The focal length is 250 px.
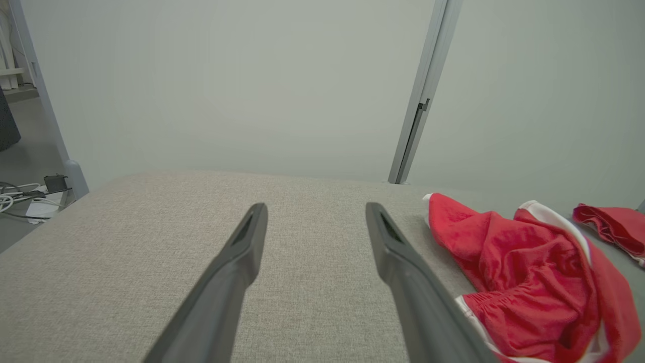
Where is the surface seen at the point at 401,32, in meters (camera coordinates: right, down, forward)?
(0.191, -0.392, 0.594)

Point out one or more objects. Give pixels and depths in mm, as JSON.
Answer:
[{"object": "garment", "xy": [534, 272], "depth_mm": 202}]

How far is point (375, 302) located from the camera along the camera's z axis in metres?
0.228

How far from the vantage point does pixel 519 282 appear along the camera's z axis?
0.216 metres

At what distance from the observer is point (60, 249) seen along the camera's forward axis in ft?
0.832

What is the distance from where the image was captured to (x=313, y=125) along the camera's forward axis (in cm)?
69.0

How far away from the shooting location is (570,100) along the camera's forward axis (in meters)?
0.694

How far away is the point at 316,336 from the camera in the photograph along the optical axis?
19.8 cm

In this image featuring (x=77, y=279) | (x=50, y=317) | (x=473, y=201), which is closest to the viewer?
(x=50, y=317)

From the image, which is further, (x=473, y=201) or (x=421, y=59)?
(x=421, y=59)

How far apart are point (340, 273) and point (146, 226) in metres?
0.237

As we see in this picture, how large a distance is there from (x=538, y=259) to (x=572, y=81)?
789 mm

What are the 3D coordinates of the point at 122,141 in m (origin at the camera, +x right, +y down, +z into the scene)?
(-0.561, -0.144, 0.675)

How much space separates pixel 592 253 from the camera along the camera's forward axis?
0.189 m

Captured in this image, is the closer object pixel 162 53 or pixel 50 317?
pixel 50 317

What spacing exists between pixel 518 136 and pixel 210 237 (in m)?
0.894

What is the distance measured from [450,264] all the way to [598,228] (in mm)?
306

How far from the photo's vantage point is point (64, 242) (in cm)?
26.3
